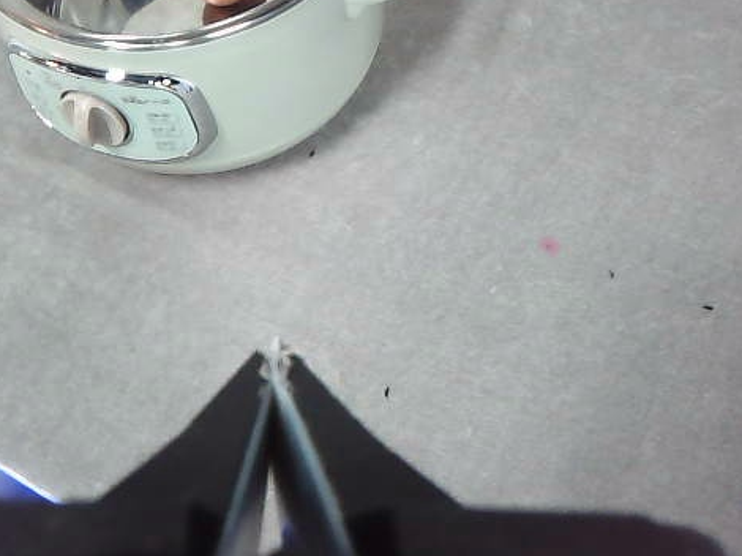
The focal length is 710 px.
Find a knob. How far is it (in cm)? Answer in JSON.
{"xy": [98, 122], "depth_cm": 38.8}
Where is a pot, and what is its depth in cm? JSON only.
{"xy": [171, 82], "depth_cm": 36.6}
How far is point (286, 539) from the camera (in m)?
0.105
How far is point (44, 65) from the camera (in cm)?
37.7
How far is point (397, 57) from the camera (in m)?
0.499
